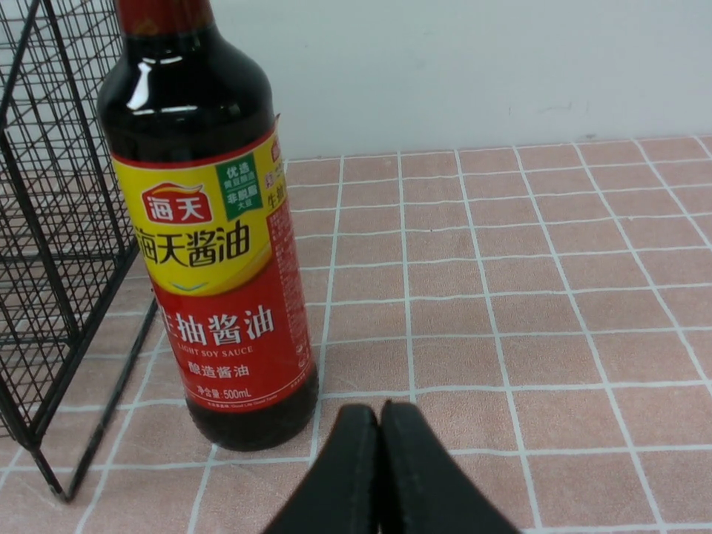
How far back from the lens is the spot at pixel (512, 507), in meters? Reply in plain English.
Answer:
The spot at pixel (512, 507) has a depth from the camera of 0.284 meters.
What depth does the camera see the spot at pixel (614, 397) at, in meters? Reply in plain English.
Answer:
The spot at pixel (614, 397) sits 0.332 meters from the camera.
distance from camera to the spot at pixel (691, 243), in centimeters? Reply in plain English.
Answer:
The spot at pixel (691, 243) is at a depth of 44.1 centimeters.
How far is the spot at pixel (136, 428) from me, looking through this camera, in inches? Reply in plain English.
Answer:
The camera sees the spot at pixel (136, 428) at a depth of 13.5 inches.
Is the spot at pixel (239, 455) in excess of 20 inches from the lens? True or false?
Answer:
False.
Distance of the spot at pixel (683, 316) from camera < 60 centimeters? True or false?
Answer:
True.
